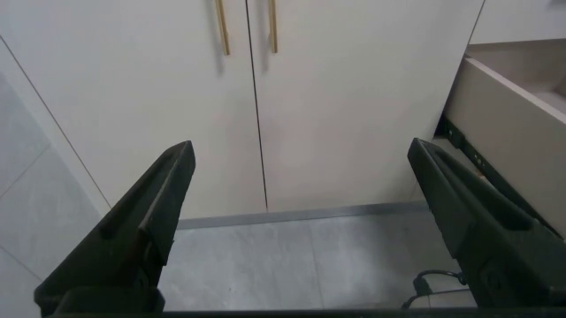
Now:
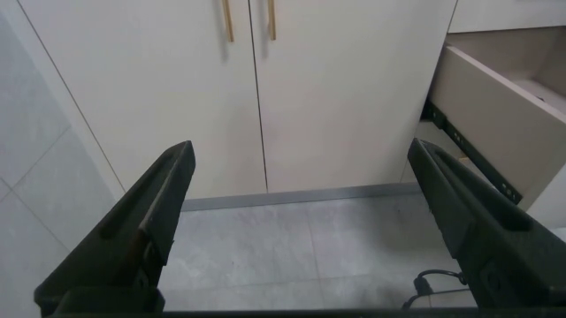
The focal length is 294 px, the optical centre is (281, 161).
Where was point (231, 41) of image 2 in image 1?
[227, 55]
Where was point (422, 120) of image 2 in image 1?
[436, 136]
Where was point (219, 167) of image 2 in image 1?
[215, 186]
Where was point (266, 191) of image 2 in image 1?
[266, 210]
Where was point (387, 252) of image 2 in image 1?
[396, 275]
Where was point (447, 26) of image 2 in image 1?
[468, 35]
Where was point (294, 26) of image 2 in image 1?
[297, 37]
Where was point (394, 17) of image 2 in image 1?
[410, 27]
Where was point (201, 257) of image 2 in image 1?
[196, 281]
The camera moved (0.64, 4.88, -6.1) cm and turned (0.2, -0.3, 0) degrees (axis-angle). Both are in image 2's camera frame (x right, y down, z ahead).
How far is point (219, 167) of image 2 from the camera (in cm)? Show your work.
Match in image 1: (215, 186)
Lens distortion: small
With the camera's turn undone = (215, 186) rotated by (-0.2, 0.3, 0) degrees = (217, 187)
Shift in y = 187 - 167 = 20 px
Pixels from centre = 187 - 161 = 26 px
Depth = (focal length × move down - pixels from centre × move ahead) / shift = (294 × 4.88 - 26 × (-6.1)) / 20 = (1434.72 - (-158.6)) / 20 = 1593.32 / 20 = 79.7 cm
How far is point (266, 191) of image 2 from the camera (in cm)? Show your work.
Match in image 1: (266, 210)
Lens distortion: small
With the camera's turn undone = (266, 210) rotated by (-0.2, 0.3, 0) degrees = (268, 211)
Shift in y = 211 - 191 = 20 px
Pixels from centre = 211 - 161 = 50 px
Depth = (focal length × move down - pixels from centre × move ahead) / shift = (294 × 4.88 - 50 × (-6.1)) / 20 = (1434.72 - (-305)) / 20 = 1739.72 / 20 = 87.0 cm
